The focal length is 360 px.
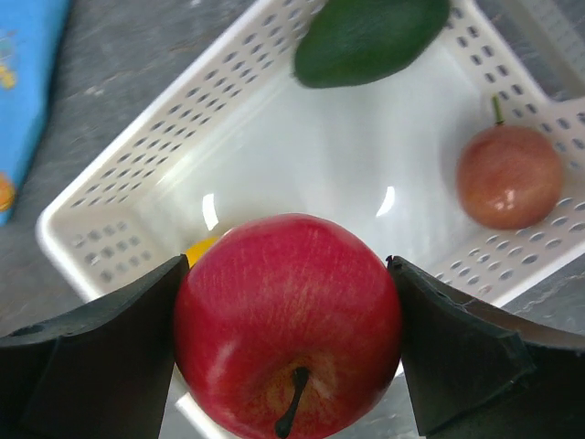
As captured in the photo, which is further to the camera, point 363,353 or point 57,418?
point 363,353

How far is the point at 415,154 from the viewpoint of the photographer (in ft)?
0.859

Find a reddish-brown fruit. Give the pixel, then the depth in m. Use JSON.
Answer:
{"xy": [509, 176], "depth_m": 0.204}

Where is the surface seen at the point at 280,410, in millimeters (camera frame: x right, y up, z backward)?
(-4, -56, -105)

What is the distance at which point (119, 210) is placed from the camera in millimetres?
279

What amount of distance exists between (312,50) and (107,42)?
0.573 feet

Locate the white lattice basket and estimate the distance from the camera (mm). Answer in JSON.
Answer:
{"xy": [137, 183], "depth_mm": 268}

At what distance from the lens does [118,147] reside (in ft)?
0.674

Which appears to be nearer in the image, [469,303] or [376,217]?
[469,303]

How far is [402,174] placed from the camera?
0.265 metres

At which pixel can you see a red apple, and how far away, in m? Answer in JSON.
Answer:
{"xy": [288, 311], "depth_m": 0.098}

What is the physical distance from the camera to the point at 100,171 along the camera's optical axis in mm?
213

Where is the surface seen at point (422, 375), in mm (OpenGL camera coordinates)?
(40, -47, -109)

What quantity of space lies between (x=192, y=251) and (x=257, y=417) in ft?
0.542

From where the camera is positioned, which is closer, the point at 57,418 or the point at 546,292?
the point at 57,418

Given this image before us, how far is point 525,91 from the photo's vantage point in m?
0.208

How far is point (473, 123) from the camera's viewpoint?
25.3cm

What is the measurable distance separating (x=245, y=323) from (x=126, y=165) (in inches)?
6.88

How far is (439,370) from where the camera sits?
9.7 centimetres

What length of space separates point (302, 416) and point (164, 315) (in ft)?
0.177
